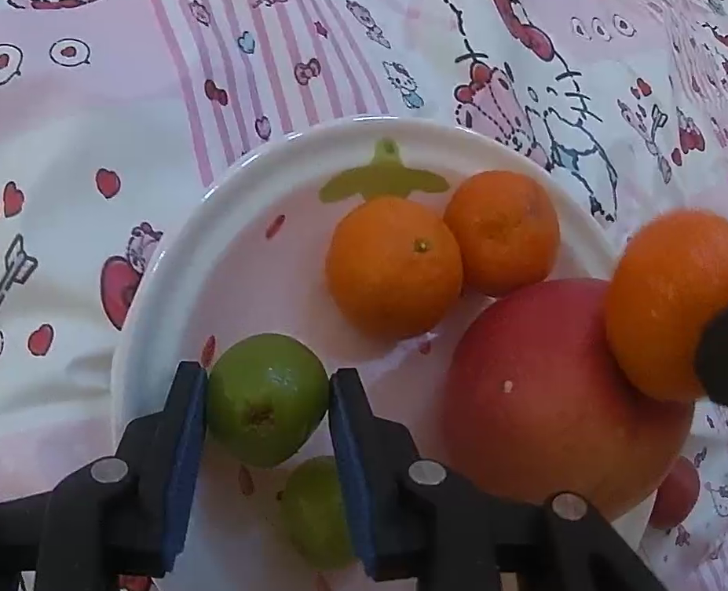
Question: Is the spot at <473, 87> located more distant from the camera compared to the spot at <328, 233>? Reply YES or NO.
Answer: YES

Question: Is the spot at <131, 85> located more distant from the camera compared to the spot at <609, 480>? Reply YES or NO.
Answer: YES

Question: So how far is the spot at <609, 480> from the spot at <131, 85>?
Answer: Approximately 18.0 centimeters

